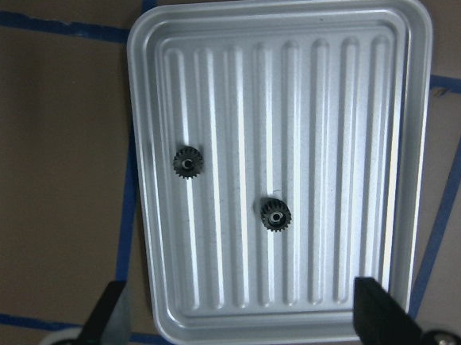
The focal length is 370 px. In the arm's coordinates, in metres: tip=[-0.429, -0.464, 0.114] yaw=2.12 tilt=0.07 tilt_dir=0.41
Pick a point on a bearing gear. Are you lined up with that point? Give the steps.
Bearing gear: at (274, 215)
Spot straight below the gripper: (229, 202)
Offset right in the image ≈ 0.033 m
Offset up in the image ≈ -0.008 m
Image right, in the arm's axes = (cos(yaw), sin(yaw)) = (cos(2.12), sin(2.12)) = (-0.522, 0.853)
Image up, in the arm's axes = (-sin(yaw), cos(yaw)) = (-0.853, -0.522)
Move = offset right · image right + offset up · image up = 0.033 · (-0.522, 0.853) + (-0.008) · (-0.853, -0.522) = (-0.010, 0.032) m
New position = tip + move = (-0.429, -0.464) + (-0.010, 0.032) = (-0.439, -0.432) m
Distance to move = √((-0.010)² + 0.032²) = 0.034 m
Lined up (within 0.02 m)? 0.034 ≥ 0.02, so no
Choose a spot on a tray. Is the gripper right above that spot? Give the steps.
Tray: at (145, 59)
Spot straight below the gripper: (229, 202)
Offset right in the image ≈ -0.056 m
Offset up in the image ≈ 0.106 m
Image right, in the arm's axes = (cos(yaw), sin(yaw)) = (cos(2.12), sin(2.12)) = (-0.522, 0.853)
Image up, in the arm's axes = (-sin(yaw), cos(yaw)) = (-0.853, -0.522)
Move = offset right · image right + offset up · image up = -0.056 · (-0.522, 0.853) + 0.106 · (-0.853, -0.522) = (-0.061, -0.103) m
New position = tip + move = (-0.429, -0.464) + (-0.061, -0.103) = (-0.490, -0.567) m
Distance to move = √((-0.061)² + (-0.103)²) = 0.120 m
Lined up (within 0.02 m)? 0.120 ≥ 0.02, so no
